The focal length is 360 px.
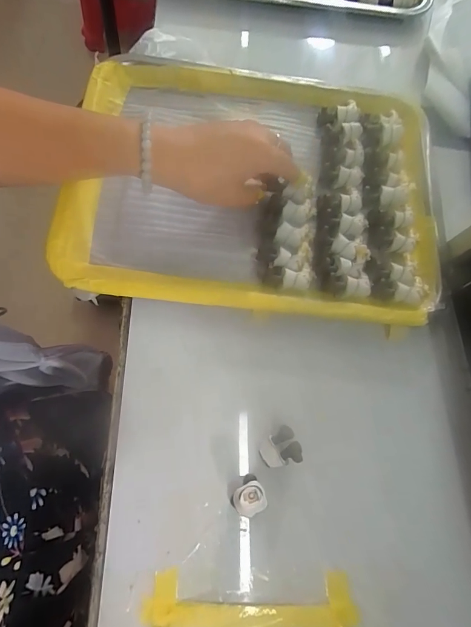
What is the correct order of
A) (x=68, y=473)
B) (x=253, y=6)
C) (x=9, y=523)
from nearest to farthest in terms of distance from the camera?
(x=9, y=523) < (x=68, y=473) < (x=253, y=6)

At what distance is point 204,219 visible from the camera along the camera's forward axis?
1.099 feet

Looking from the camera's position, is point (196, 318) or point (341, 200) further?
point (341, 200)

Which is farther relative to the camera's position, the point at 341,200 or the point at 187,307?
the point at 341,200

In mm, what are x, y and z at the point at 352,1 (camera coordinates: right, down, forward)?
(137, -377, 432)

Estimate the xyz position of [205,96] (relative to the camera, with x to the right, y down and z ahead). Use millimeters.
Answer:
(-35, -237, 381)

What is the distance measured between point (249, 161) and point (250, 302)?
0.112 meters

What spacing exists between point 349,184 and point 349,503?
277mm

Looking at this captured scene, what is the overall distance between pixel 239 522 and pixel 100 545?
100 millimetres

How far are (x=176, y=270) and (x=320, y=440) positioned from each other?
0.186m

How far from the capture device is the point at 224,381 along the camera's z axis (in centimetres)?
30.4

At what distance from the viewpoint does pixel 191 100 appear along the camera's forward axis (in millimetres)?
382

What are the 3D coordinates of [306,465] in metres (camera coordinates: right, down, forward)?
(0.053, 0.119, 0.297)

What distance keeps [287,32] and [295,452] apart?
48.6 centimetres

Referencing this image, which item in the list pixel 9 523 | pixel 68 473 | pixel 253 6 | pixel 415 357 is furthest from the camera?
pixel 253 6

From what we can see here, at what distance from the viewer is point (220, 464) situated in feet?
0.929

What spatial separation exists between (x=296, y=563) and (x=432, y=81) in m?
0.506

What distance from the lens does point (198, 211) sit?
33.4 centimetres

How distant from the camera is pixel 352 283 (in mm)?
316

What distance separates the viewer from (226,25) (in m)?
0.442

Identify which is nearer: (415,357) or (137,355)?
(137,355)

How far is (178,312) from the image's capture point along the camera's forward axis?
301mm

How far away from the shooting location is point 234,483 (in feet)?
0.907
